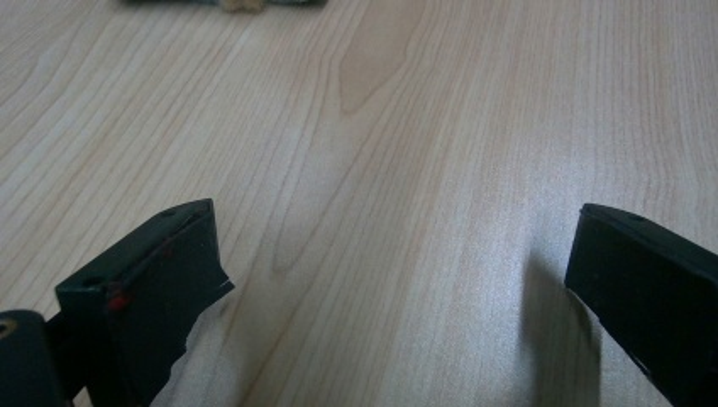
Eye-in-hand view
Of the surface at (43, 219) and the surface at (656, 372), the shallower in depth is the surface at (656, 372).
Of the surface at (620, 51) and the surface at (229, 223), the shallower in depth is the surface at (229, 223).
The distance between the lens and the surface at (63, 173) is 12.3 cm.
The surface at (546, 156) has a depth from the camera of 11.7 cm.
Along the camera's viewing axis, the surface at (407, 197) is 11.2 cm out.
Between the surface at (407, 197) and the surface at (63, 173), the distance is 11.5 cm.
